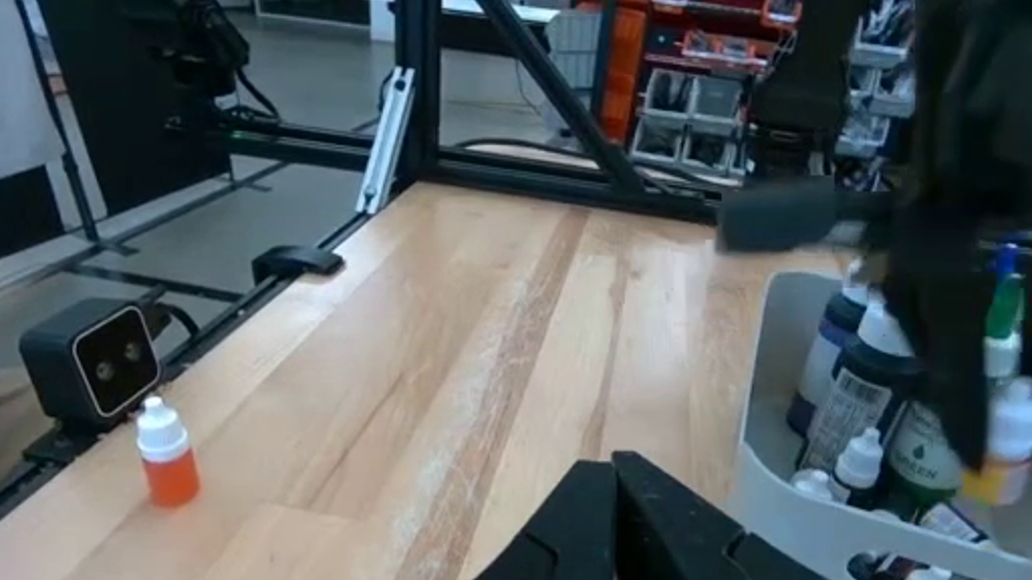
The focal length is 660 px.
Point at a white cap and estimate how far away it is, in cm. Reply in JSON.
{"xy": [859, 458], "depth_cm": 28.6}
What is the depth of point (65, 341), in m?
0.280
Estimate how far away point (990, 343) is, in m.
0.202
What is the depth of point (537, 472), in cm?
31.8
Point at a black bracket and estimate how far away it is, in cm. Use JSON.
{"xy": [287, 260], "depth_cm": 47.5}
